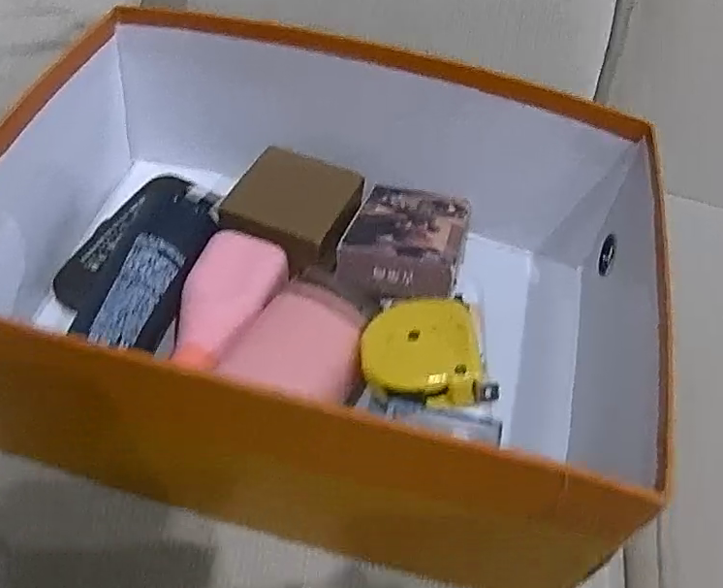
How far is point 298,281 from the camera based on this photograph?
328mm

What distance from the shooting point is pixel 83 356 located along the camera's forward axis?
0.716ft

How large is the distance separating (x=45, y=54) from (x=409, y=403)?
0.913ft

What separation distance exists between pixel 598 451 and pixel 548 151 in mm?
160

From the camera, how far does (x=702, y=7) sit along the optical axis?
0.464 m

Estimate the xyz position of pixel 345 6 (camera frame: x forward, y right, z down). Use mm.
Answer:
(487, -12, -204)

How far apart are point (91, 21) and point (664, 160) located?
41.1 cm

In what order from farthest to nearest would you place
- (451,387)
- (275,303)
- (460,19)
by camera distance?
(460,19) → (275,303) → (451,387)

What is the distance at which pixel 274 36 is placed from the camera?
1.166 feet

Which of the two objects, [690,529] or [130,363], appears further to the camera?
[690,529]

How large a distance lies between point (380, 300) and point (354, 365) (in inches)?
2.10

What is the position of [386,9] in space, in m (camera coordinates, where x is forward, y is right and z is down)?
(0.486, 0.016, -0.202)

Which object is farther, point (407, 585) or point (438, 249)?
point (438, 249)

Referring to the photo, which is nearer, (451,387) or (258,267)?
(451,387)

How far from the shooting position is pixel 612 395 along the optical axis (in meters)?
0.291

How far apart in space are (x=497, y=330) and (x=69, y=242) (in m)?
0.238

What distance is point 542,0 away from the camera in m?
0.476

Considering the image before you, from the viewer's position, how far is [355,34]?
1.628 ft

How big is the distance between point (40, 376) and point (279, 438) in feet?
0.295

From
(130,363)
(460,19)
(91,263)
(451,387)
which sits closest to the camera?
(130,363)

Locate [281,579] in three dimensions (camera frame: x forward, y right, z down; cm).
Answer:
(28.7, -3.4, 11.8)

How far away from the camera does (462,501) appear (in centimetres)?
23.0

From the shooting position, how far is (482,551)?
10.08 inches
